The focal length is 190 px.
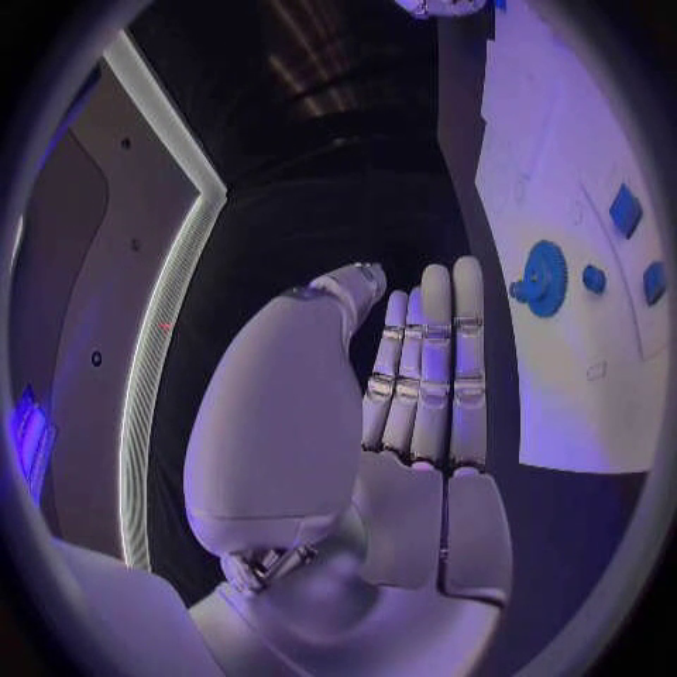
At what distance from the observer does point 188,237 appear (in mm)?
1150

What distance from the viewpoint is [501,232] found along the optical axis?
8.58 inches

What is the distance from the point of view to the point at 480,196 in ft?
0.905

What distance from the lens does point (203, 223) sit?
3.976ft

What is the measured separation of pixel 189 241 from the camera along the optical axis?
3.785 feet

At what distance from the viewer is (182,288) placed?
1084 mm

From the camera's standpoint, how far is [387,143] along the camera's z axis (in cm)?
85.3

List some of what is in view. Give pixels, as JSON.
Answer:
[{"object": "gear", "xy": [542, 272]}]
